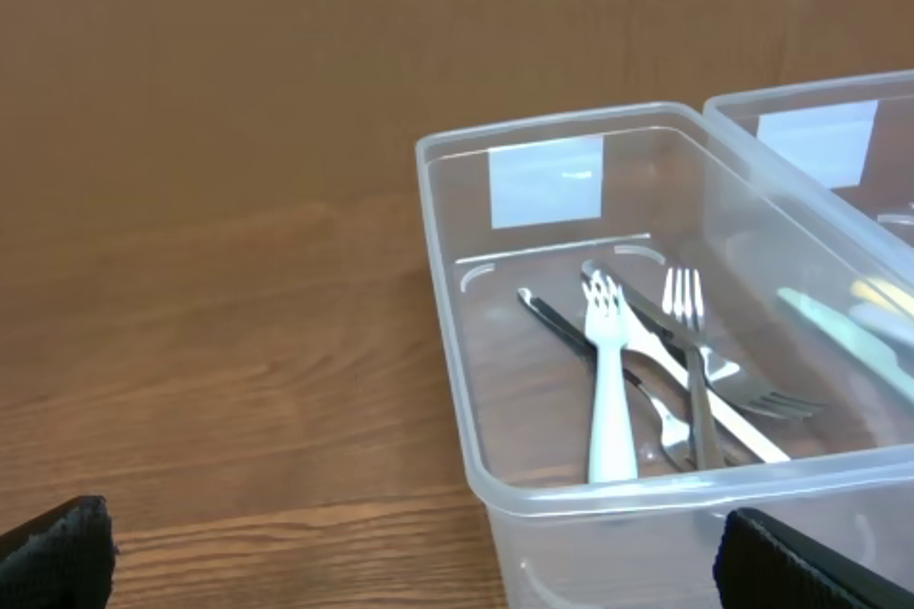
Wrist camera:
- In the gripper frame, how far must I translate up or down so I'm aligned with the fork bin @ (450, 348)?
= 4.5 centimeters down
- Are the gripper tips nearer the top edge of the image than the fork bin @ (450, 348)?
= nope
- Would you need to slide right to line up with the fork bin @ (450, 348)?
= yep
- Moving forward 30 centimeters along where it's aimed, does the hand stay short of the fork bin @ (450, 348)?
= nope
